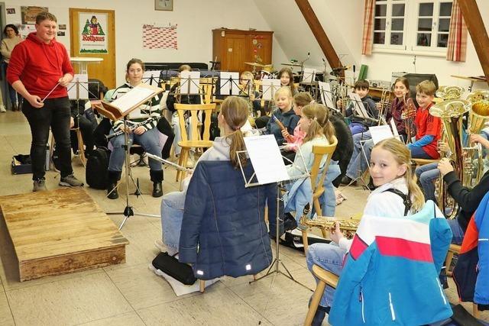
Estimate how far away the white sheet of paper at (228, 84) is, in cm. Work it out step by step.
Edge pixels: (229, 71), (229, 95)
Real span ~ 33.0 cm
Span in the image = 95 - 71 = 24 px
Focal length ~ 530 px
Depth = focal length * real span / span in the image = 530 * 33.0 / 24 = 728.8 cm
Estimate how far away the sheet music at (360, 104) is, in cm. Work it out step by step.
Edge pixels: (352, 92), (365, 118)
Real span ~ 33.1 cm
Span in the image = sqrt((365 - 352)**2 + (118 - 92)**2) = 29 px
Depth = focal length * real span / span in the image = 530 * 33.1 / 29 = 604.9 cm
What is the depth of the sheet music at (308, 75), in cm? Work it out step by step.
Edge pixels: (309, 68), (307, 83)
Real span ~ 30.2 cm
Span in the image = sqrt((309 - 307)**2 + (83 - 68)**2) = 15 px
Depth = focal length * real span / span in the image = 530 * 30.2 / 15 = 1067.1 cm
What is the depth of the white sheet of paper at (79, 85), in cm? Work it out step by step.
Edge pixels: (77, 73), (77, 100)
Real span ~ 29.0 cm
Span in the image = 100 - 73 = 27 px
Depth = focal length * real span / span in the image = 530 * 29.0 / 27 = 569.3 cm
